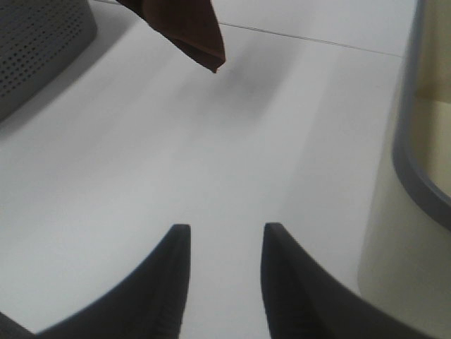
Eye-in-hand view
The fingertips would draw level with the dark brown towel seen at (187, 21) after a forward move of 13.3 in.
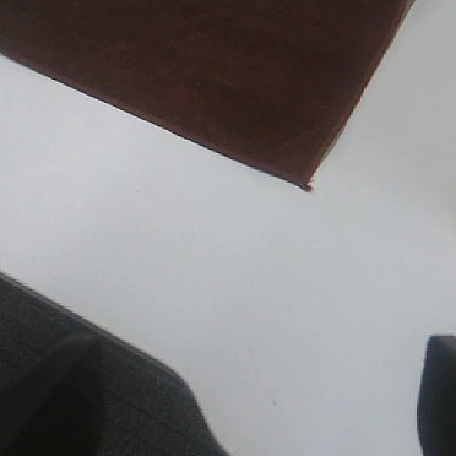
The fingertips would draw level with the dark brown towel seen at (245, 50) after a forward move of 14.9 in.
